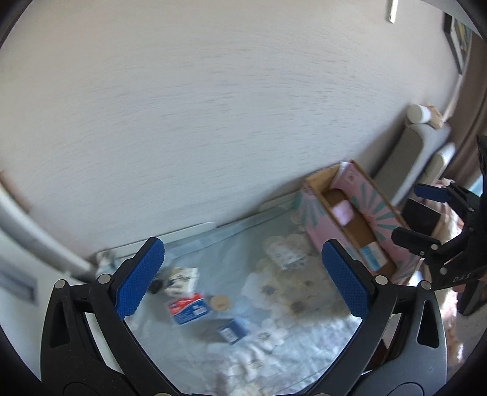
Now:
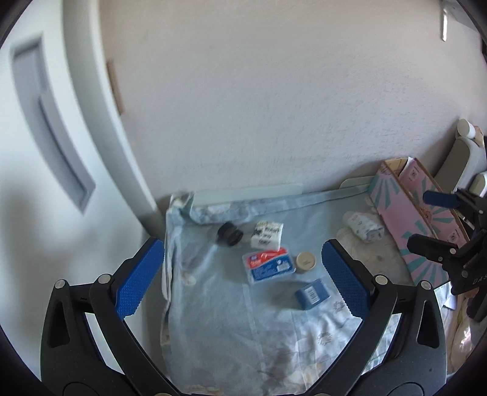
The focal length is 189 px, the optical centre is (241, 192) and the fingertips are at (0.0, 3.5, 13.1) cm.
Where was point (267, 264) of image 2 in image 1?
[185, 310]
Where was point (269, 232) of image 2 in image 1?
[181, 282]
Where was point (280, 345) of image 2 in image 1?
[215, 371]
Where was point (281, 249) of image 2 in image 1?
[195, 295]
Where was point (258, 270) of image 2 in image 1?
[179, 315]
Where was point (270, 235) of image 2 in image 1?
[181, 286]
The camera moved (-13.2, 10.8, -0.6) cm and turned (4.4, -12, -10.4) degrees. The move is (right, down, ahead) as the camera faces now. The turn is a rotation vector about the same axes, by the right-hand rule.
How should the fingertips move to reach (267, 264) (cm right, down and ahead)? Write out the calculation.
Match in image 1: (185, 310)
Lens distortion: too large to triangulate
Depth by eye ≈ 32.2 cm
Right of the camera ≈ 4.6 cm
Down from the camera ≈ 12.9 cm
From the fingertips = (right, down, depth) − fingertips = (4.6, 12.9, 32.2) − (0.0, 3.5, 13.1) = (4.6, 9.4, 19.1) cm
Between the fingers? no
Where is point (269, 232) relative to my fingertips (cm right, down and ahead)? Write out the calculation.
Match in image 1: (181, 282)
Lens distortion: too large to triangulate
Depth by eye ≈ 35.4 cm
Right of the camera ≈ 5.4 cm
Down from the camera ≈ 7.7 cm
From the fingertips = (right, down, depth) − fingertips = (5.4, 7.7, 35.4) − (0.0, 3.5, 13.1) = (5.4, 4.2, 22.3) cm
Between the fingers? no
